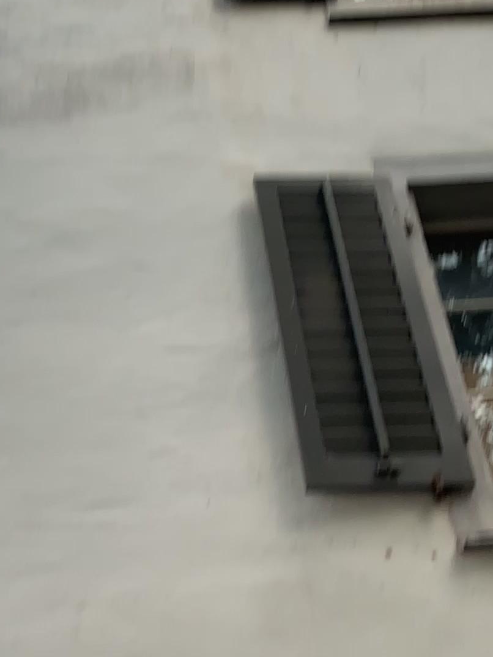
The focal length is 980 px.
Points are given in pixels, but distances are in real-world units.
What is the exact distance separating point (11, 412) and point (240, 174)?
53.5 inches

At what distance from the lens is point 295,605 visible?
2.91 m

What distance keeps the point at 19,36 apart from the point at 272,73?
117 cm

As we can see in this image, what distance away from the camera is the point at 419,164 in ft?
13.2

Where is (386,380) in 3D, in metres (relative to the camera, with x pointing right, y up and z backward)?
(0.47, -0.18, -3.35)

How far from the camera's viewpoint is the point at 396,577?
9.75 ft

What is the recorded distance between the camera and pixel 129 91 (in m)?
4.24

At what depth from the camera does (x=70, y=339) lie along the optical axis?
11.4 feet

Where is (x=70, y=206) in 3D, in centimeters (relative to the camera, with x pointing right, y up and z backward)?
(-69, 48, -385)

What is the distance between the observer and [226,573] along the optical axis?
9.69 feet

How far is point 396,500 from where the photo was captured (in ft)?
10.2

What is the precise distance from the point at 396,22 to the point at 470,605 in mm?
2791

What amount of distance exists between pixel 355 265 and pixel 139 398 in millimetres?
937

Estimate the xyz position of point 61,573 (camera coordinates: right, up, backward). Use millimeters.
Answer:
(-566, -750, -2935)

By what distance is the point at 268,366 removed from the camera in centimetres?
343

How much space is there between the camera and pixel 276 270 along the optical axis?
3.66m
